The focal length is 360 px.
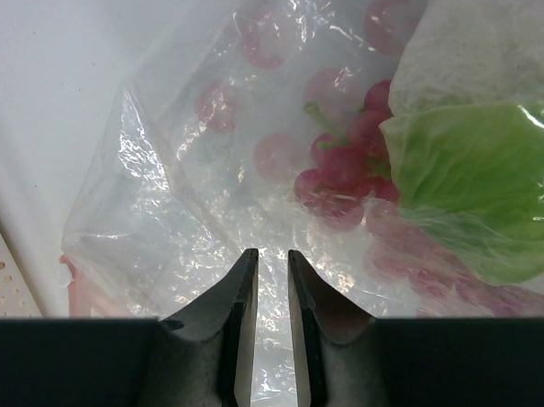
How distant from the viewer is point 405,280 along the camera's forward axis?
0.596 ft

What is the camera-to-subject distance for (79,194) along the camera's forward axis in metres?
0.24

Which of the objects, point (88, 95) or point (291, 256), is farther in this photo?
point (88, 95)

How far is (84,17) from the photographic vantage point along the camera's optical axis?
19.4 cm

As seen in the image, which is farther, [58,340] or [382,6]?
[382,6]

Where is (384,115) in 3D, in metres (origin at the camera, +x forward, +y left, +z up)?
(0.151, -0.047, 0.037)

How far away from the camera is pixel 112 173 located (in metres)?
0.22

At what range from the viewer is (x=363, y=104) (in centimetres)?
16.4

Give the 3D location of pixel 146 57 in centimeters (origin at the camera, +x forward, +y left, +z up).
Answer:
(19.0, 6.6, 7.7)

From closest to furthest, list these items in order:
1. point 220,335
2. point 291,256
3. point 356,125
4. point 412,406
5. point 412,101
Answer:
point 412,406 → point 220,335 → point 412,101 → point 291,256 → point 356,125

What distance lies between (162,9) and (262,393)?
24.4 cm

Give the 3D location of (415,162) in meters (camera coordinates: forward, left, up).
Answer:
(0.093, -0.037, 0.011)

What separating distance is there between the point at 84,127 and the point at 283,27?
0.442 ft

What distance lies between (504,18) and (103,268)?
0.857ft

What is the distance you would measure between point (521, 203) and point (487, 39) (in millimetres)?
40

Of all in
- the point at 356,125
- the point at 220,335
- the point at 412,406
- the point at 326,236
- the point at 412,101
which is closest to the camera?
the point at 412,406

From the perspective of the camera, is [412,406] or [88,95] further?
[88,95]

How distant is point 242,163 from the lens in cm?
19.3

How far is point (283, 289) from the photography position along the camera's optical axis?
212 mm

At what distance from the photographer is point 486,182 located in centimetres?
7.6

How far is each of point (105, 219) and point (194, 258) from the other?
6.8cm

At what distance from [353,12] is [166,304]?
209 millimetres

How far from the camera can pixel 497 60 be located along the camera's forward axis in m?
0.08
